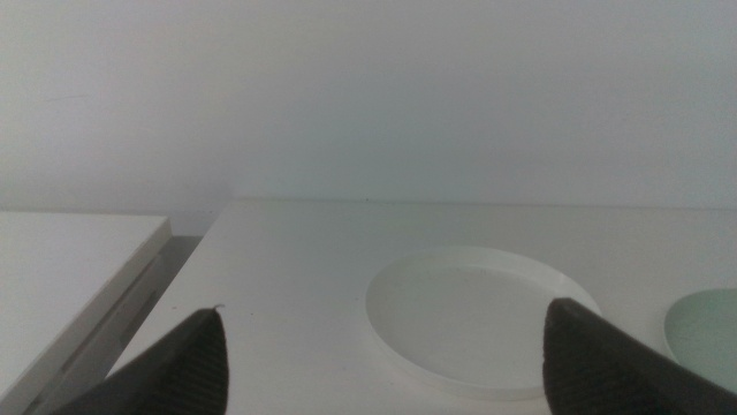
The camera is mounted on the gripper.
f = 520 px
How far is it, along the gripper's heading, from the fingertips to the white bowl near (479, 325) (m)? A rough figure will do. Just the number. 0.25
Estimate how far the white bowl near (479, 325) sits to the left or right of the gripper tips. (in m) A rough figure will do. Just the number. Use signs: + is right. 0.08
